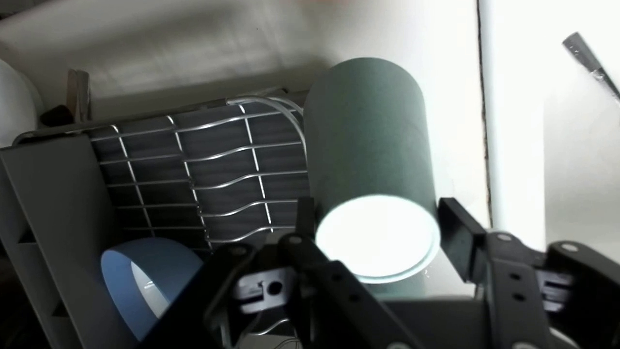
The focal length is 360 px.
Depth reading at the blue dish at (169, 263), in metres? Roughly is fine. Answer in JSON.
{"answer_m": 0.37}
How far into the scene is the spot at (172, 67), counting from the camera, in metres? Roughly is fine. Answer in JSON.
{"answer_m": 0.42}
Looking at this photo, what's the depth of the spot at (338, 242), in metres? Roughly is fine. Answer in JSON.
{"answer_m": 0.16}
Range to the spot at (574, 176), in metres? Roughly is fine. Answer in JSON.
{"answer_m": 0.47}
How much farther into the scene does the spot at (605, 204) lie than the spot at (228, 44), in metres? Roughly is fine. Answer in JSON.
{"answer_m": 0.08}
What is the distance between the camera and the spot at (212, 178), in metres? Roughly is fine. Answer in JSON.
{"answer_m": 0.40}
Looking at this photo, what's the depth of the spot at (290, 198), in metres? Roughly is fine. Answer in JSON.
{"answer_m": 0.38}
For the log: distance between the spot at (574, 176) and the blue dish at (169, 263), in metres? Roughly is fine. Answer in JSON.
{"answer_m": 0.52}
